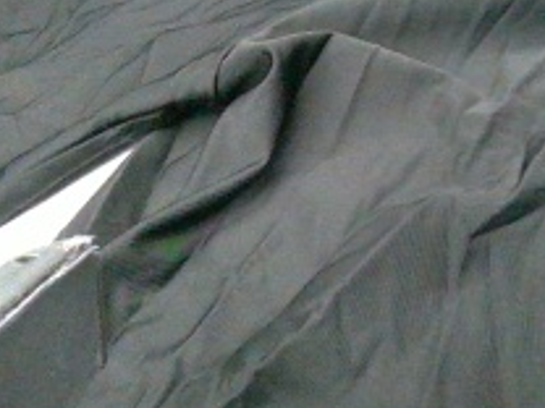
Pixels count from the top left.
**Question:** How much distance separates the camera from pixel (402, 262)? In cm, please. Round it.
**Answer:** ~16 centimetres

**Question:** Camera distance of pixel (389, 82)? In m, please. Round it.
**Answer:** ~0.21 metres

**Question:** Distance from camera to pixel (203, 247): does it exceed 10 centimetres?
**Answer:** Yes

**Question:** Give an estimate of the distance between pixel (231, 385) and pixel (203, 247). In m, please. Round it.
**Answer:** ~0.05 metres

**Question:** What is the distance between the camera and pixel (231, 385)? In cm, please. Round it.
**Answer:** ~15 centimetres

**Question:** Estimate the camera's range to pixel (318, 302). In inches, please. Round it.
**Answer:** ~6 inches

